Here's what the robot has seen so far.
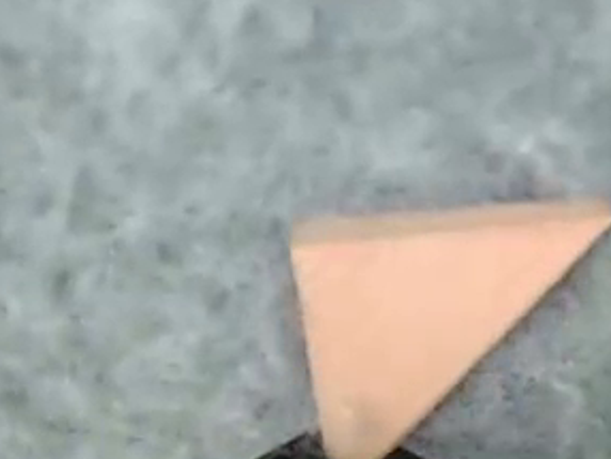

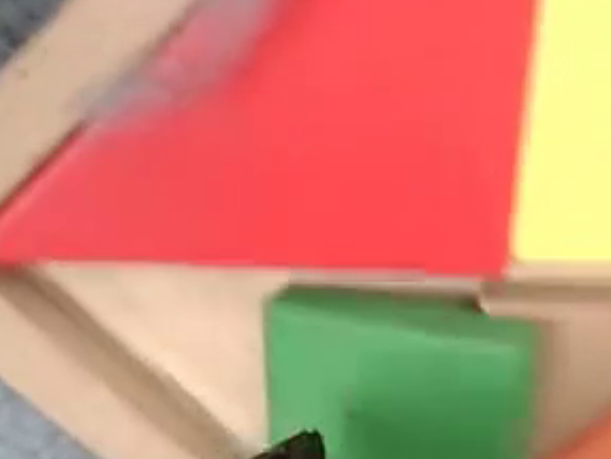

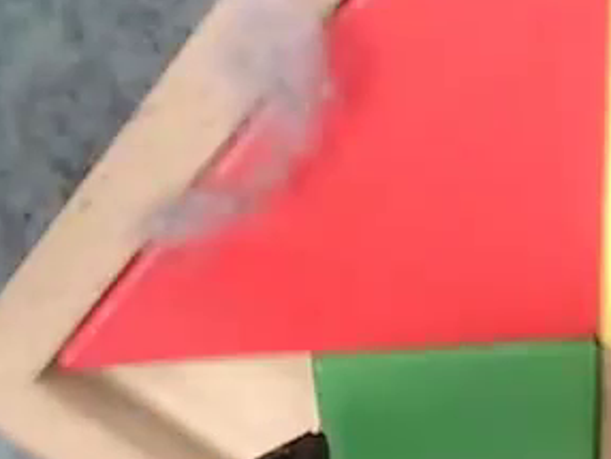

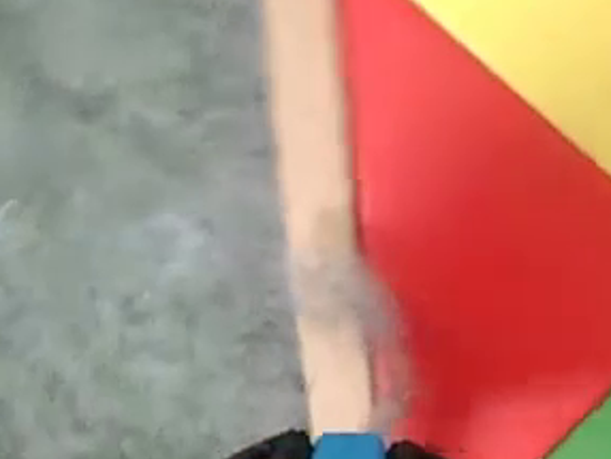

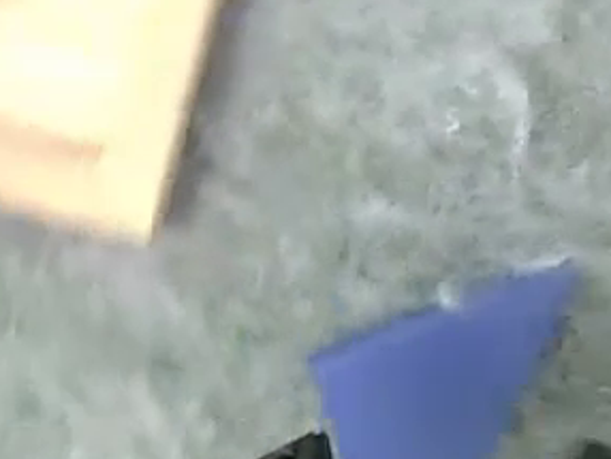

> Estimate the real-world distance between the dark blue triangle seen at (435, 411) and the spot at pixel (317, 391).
2.0cm
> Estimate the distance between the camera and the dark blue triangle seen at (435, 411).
15.7cm
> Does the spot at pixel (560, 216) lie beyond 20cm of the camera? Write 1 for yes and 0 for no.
0
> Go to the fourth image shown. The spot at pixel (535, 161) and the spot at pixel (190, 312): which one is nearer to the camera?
The spot at pixel (535, 161)
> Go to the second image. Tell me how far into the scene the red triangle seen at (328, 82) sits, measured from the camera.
11.5cm
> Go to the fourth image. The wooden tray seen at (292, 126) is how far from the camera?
13.6cm
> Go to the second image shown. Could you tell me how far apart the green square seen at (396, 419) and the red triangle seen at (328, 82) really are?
4.5cm
